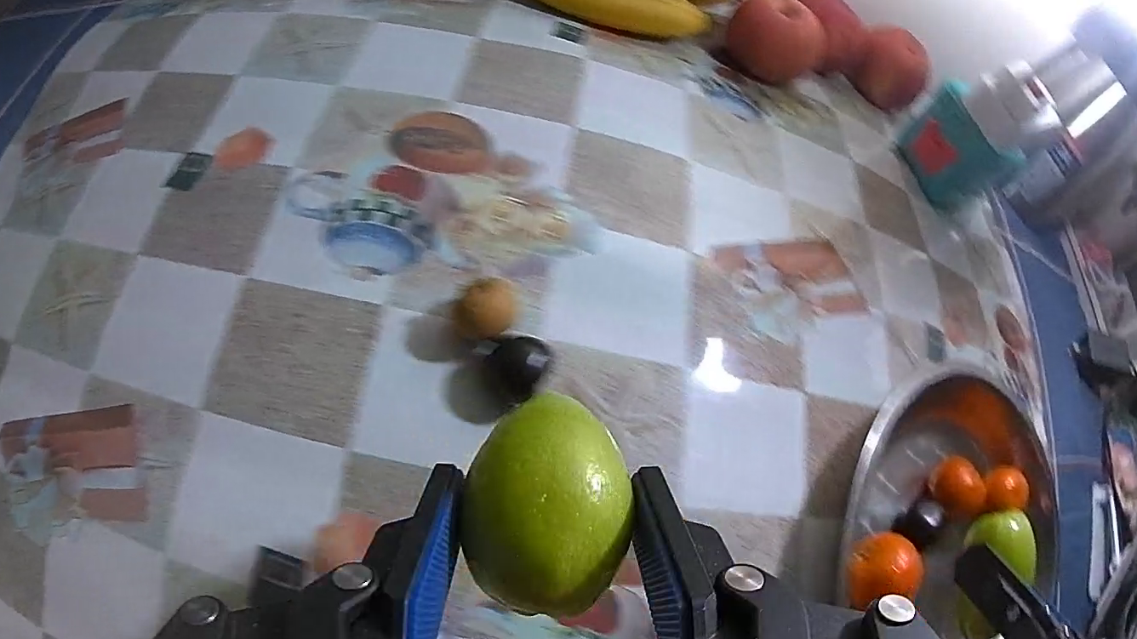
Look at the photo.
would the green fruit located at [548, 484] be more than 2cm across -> Yes
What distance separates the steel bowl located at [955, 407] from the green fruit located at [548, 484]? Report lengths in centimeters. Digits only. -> 28.1
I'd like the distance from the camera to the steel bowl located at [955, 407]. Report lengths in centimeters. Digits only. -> 23.7
